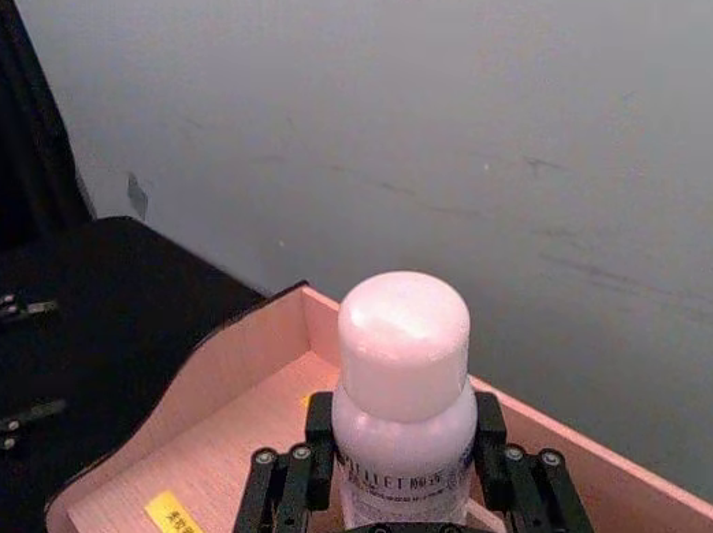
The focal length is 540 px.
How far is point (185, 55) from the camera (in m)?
0.527
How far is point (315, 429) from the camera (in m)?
0.146
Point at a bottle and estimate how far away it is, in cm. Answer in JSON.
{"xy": [404, 401], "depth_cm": 12.9}
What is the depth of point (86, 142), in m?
0.822
